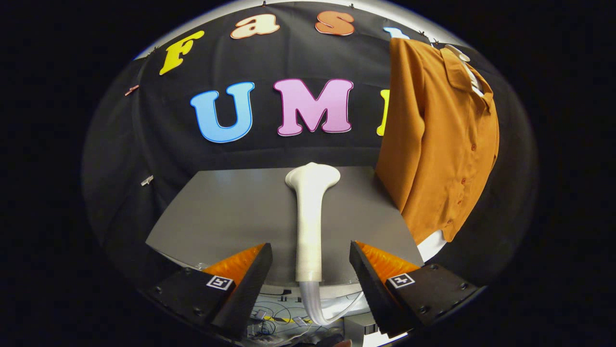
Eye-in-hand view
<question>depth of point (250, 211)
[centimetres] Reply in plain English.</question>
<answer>Point (250, 211) appears at a camera distance of 28 cm.</answer>
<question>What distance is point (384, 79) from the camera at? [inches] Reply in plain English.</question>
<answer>Point (384, 79) appears at a camera distance of 23 in.</answer>
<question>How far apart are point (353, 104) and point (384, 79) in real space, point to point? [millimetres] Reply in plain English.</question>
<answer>The distance from point (353, 104) to point (384, 79) is 256 mm.</answer>
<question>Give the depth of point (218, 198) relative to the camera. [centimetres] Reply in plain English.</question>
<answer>Point (218, 198) has a depth from the camera of 31 cm.</answer>
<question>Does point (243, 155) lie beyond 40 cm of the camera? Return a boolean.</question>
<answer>True</answer>
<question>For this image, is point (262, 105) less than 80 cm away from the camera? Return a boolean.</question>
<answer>True</answer>
